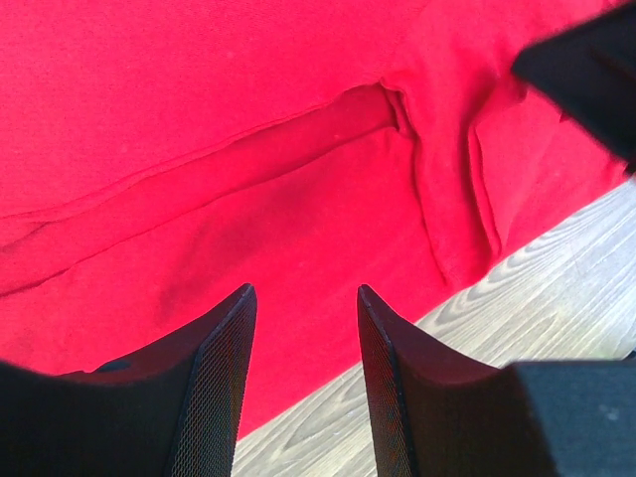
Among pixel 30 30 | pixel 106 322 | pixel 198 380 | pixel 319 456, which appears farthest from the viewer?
pixel 319 456

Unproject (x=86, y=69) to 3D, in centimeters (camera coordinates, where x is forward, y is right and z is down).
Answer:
(14.9, -9.1, -6.8)

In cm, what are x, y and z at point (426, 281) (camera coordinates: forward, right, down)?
(24.4, 6.7, 2.4)

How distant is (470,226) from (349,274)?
8.3cm

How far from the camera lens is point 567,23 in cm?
24.1

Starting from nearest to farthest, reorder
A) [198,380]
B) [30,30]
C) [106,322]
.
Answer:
1. [198,380]
2. [30,30]
3. [106,322]

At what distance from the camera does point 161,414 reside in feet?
0.21

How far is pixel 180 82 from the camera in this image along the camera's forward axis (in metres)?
0.16

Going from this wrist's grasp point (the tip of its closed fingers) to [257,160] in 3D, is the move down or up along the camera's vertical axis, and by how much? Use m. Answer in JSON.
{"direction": "up", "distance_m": 0.058}

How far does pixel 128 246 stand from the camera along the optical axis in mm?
170

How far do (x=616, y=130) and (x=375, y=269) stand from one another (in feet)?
0.42

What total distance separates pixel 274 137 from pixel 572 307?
0.963 ft

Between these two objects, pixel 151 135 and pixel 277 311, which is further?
pixel 277 311

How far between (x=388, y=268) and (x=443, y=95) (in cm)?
10.0

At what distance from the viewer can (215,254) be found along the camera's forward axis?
7.28 inches

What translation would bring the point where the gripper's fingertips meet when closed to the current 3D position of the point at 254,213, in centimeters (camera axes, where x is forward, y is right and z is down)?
(3.9, -2.5, -3.3)

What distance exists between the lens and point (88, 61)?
0.489 feet

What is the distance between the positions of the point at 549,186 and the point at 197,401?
27.7 centimetres

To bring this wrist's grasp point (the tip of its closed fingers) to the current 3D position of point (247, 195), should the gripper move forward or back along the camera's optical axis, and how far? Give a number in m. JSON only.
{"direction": "forward", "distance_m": 0.036}

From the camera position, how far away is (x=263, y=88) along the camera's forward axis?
176 mm

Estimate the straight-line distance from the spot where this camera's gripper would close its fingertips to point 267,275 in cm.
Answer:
5.4

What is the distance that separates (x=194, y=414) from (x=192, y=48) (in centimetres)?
14.6

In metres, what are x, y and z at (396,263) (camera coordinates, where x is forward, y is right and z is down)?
(0.232, 0.045, 0.012)

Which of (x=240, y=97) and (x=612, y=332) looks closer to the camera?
(x=240, y=97)

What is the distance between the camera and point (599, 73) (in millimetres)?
149

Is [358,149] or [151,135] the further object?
[358,149]

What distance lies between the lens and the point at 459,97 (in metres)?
0.21
